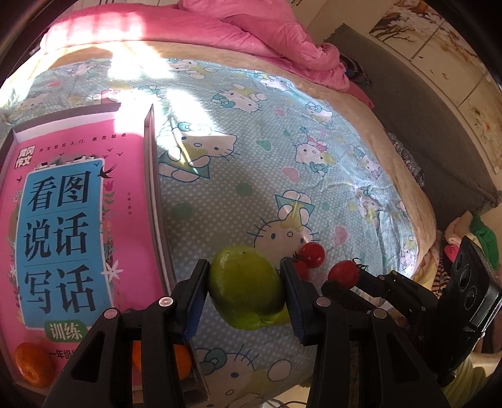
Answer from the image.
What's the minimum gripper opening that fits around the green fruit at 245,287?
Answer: approx. 4.1 cm
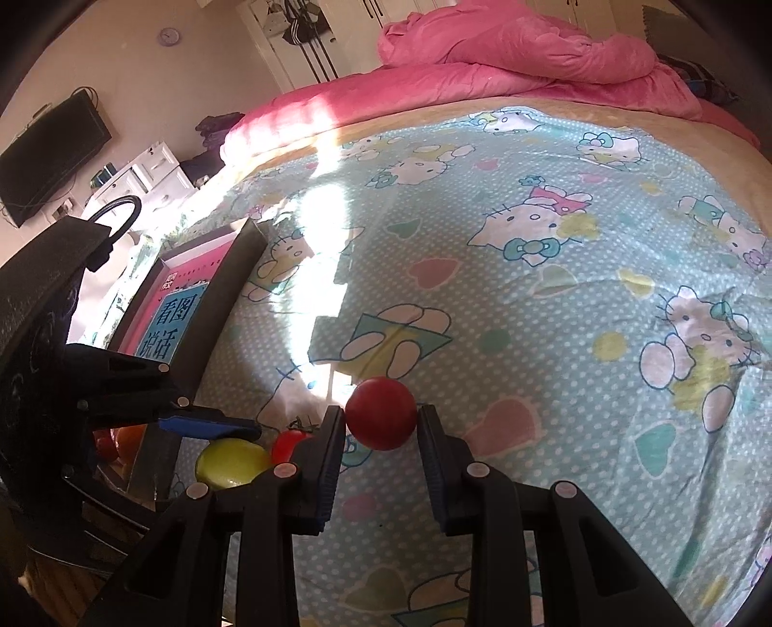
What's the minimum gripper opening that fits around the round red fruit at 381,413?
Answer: approx. 2.9 cm
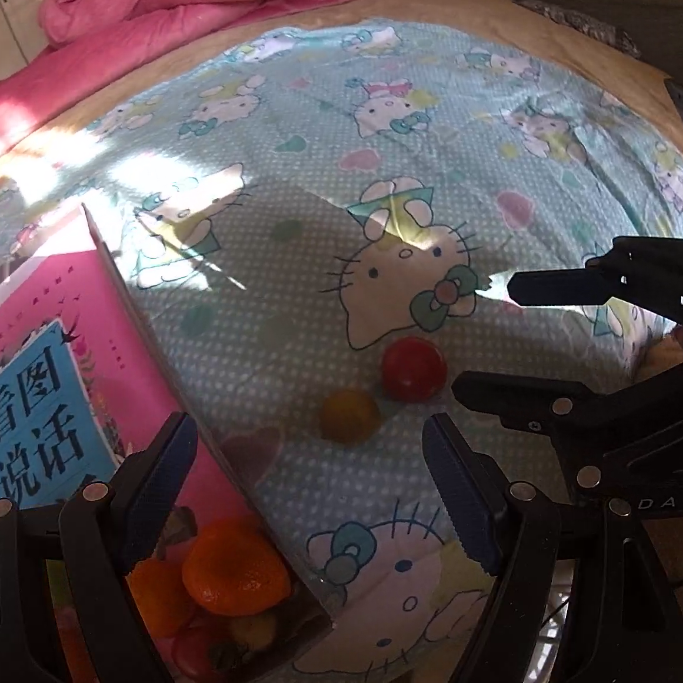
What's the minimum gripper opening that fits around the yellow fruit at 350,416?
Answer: approx. 2.8 cm
